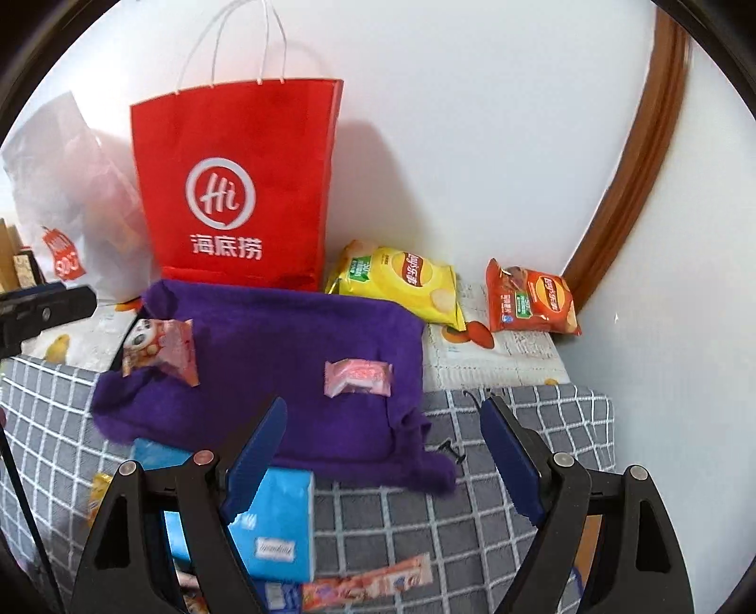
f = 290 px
Taking its longest dimension, the small pink snack packet @ (358, 376) measures about 69 millimetres.
The blue tissue pack is at a depth of 151 millimetres.
Of the purple cloth and the yellow chip bag @ (402, 279), the one nearer the lens is the purple cloth.
The depth of the panda-print snack packet @ (158, 352) is 223 millimetres.
In the comparison between the red chip bag @ (534, 298) and the red paper bag @ (236, 189), the closer to the camera is the red paper bag.
